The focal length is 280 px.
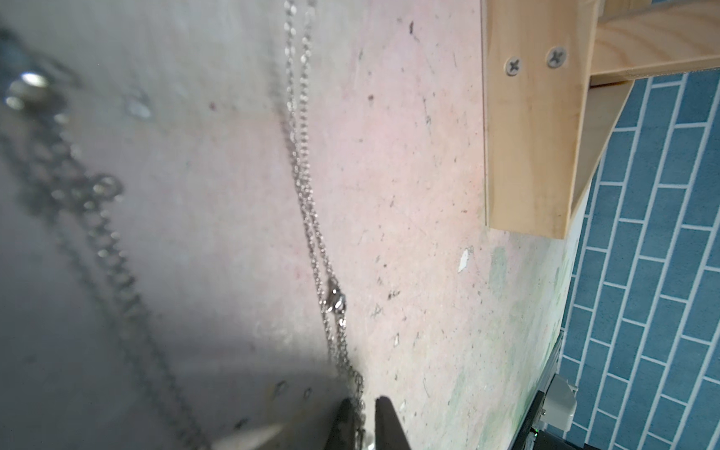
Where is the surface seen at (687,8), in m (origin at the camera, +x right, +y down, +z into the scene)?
(0.103, -0.064, 0.090)

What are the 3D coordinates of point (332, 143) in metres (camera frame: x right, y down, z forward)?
(-0.007, -0.020, 0.074)

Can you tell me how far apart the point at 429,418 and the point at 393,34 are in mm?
168

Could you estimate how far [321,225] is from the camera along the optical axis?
75 mm

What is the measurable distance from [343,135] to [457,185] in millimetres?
73

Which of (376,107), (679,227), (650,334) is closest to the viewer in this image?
(376,107)

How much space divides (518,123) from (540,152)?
0.62 inches

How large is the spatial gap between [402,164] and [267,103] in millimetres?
51

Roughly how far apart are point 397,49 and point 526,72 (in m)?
0.068

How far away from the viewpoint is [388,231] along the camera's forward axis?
97 millimetres

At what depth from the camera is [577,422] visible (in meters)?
0.638

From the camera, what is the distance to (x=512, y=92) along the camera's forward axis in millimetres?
126

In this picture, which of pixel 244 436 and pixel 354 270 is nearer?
pixel 244 436

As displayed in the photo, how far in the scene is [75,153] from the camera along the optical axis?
4.2cm

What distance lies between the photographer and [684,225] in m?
0.475

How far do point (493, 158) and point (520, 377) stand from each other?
31.3cm

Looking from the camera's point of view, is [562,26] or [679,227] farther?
[679,227]

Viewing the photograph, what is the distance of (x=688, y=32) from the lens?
0.092 metres

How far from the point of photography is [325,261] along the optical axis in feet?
0.257

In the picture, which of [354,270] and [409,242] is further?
[409,242]

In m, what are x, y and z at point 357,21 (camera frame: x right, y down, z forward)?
(-0.001, -0.049, 0.075)

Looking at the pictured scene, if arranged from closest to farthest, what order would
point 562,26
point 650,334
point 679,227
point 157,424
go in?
point 157,424 → point 562,26 → point 679,227 → point 650,334

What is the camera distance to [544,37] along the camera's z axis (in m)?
0.112
